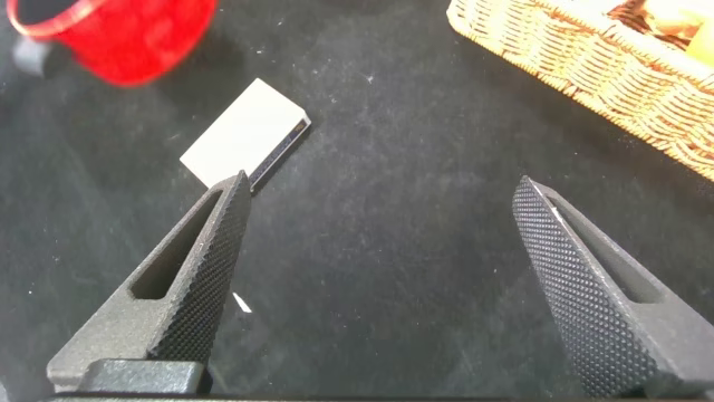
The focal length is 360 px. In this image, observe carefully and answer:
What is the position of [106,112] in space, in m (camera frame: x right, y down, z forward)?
(-0.249, -0.093, 0.360)

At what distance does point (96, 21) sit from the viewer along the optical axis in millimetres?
238

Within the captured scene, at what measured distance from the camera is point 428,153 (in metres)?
0.270

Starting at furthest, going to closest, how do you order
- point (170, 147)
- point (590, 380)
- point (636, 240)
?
1. point (170, 147)
2. point (636, 240)
3. point (590, 380)

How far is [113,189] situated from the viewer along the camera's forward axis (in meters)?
0.326

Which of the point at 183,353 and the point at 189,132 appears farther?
the point at 189,132

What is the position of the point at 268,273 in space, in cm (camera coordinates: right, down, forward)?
(-6.4, 5.0, 26.9)

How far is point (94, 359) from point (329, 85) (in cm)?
28.1

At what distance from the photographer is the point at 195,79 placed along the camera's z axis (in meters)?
0.350

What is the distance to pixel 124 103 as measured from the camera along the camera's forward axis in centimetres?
35.9

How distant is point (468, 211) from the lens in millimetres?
250

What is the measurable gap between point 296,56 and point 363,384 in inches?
10.92

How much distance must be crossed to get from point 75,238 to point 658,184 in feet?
1.490

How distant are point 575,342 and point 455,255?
16.0 cm

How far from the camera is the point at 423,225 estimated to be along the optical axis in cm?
25.4

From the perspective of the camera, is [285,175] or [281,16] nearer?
[285,175]

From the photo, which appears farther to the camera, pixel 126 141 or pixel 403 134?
pixel 126 141

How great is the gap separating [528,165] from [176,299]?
0.241 m

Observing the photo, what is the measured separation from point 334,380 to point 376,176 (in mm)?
144

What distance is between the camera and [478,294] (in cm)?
23.3

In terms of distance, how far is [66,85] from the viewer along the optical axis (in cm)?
38.7

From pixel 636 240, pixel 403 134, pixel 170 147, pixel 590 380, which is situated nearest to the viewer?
pixel 590 380

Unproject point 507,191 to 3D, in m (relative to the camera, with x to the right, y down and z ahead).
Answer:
(0.105, -0.009, 0.249)
